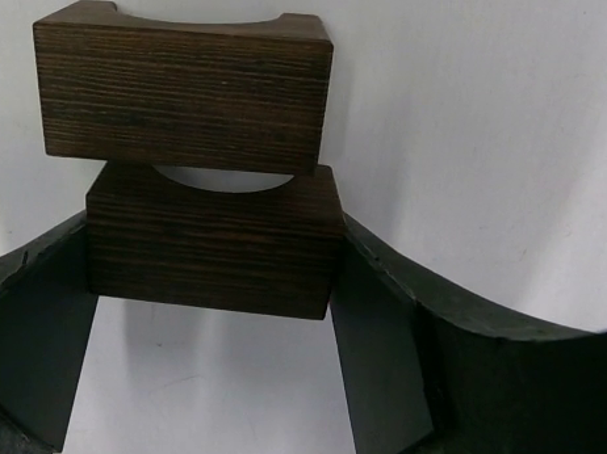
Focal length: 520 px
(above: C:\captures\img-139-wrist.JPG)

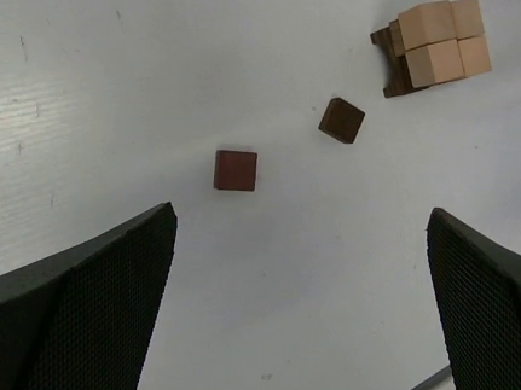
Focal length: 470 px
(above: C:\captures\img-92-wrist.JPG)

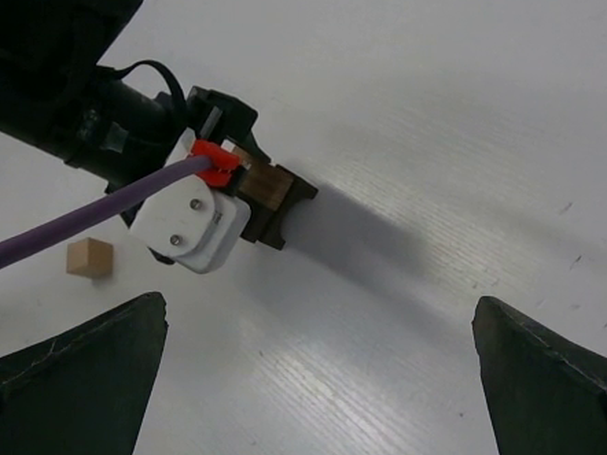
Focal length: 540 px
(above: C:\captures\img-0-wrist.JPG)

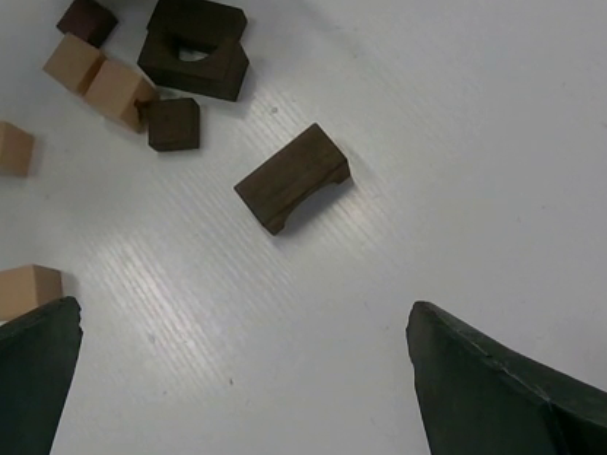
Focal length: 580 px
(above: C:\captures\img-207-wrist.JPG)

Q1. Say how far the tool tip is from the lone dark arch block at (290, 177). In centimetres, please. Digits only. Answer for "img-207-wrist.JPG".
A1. 17.9

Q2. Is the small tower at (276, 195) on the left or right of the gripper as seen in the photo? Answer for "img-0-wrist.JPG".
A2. left

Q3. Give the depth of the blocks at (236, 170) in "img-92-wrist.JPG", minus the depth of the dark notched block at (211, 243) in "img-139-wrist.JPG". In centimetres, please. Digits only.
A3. 23.5

